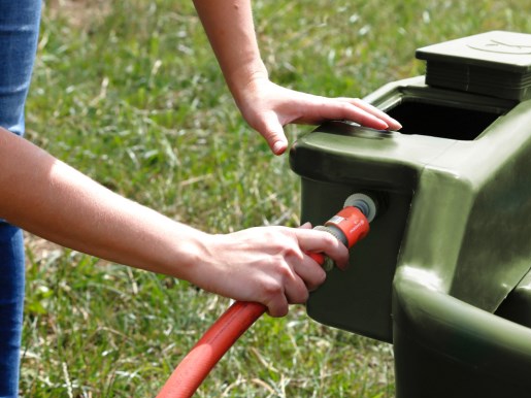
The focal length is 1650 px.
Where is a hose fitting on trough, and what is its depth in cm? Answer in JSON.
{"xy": [350, 223], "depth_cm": 166.7}
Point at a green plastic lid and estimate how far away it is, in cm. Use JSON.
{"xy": [505, 64], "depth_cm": 184.6}
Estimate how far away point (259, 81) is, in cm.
190.3
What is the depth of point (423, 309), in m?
1.518
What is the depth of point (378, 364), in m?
2.367
